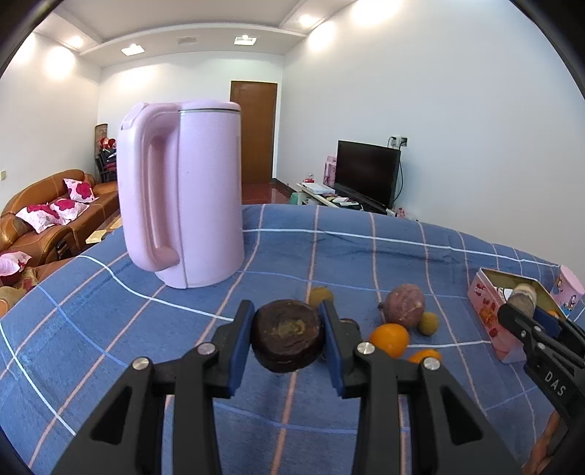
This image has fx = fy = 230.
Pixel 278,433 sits 11.7 centimeters from the camera.
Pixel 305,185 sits 219.3 centimeters from the camera.
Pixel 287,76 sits 317.8 centimeters from the camera.
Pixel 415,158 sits 131.4 centimeters from the camera.
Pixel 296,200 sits 253.3 centimeters from the camera.
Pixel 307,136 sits 285.1 centimeters from the camera.
